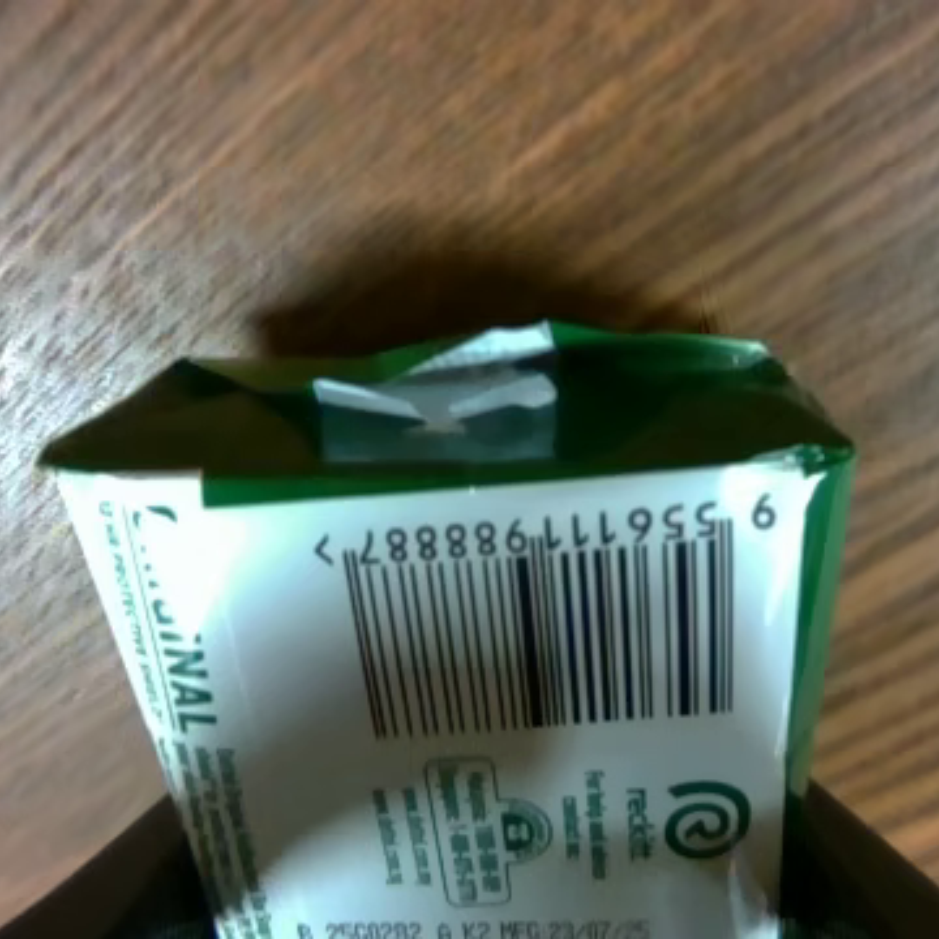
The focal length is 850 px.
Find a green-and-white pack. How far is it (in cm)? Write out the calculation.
Pixel: (465, 551)
Edges: (116, 631), (825, 631)
Span in pixels = 825 − 116 = 709 px
Physical span ≈ 4.8 cm
Distance from the camera = focal length × physical span ÷ span in pixels = 850 × 4.8 ÷ 709 = 5.8 cm
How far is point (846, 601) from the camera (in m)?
0.086
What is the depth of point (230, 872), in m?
0.066
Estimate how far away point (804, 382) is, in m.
0.077
